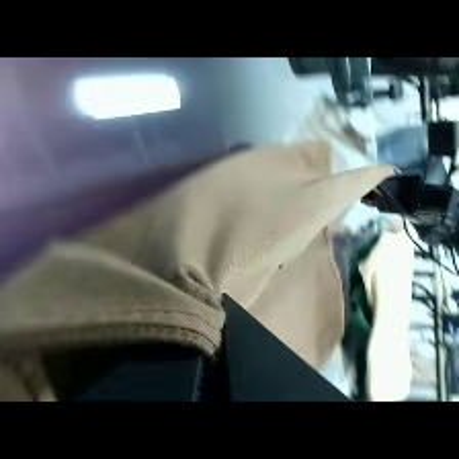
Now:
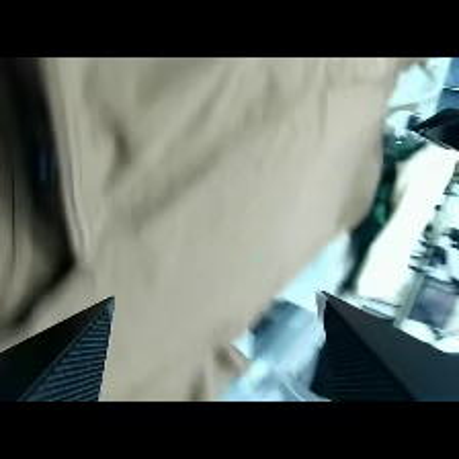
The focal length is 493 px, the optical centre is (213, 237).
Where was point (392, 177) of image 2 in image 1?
[360, 277]
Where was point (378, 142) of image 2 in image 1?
[331, 256]
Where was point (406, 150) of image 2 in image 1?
[364, 248]
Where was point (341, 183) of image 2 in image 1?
[306, 308]
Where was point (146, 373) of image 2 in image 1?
out of view
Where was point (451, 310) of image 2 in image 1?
out of view
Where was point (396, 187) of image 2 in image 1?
[367, 287]
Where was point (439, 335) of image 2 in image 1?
out of view
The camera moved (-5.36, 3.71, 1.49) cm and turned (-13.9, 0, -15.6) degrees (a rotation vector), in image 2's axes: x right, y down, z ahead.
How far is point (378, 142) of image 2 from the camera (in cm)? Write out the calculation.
Same point in image 1: (331, 256)
Lens distortion: small
Without the rotation = (331, 256) rotated by (13.9, 0, 15.6) degrees = (339, 168)
Disparity in x = 339 − 378 = -39 px
Pixels from centre = 339 − 213 = 126 px
Depth = (focal length × move right − pixels from centre × move ahead) / disparity = (493 × (-5.36) − 126 × 1.49) / (-39) = (-2642.48 − 187.74) / (-39) = -2830.22 / (-39) = 72.6 cm
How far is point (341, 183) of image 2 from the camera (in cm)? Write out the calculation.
Same point in image 1: (306, 308)
Lens distortion: small
Without the rotation = (306, 308) rotated by (13.9, 0, 15.6) degrees = (299, 211)
Disparity in x = 299 − 341 = -42 px
Pixels from centre = 299 − 213 = 86 px
Depth = (focal length × move right − pixels from centre × move ahead) / disparity = (493 × (-5.36) − 86 × 1.49) / (-42) = (-2642.48 − 128.14) / (-42) = -2770.62 / (-42) = 66.0 cm
